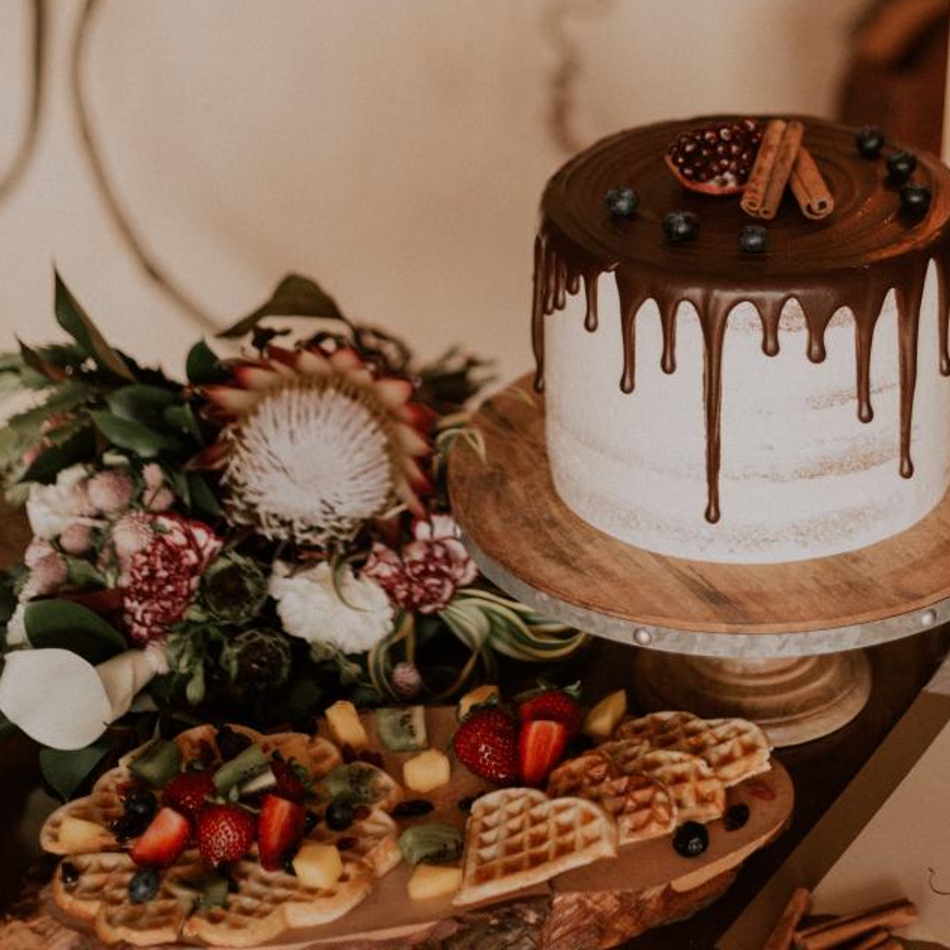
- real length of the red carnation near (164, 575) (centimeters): 6.7
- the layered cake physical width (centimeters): 22.7
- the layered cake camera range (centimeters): 107.8
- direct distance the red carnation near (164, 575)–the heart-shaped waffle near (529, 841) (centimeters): 24.8
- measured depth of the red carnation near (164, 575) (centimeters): 118.2
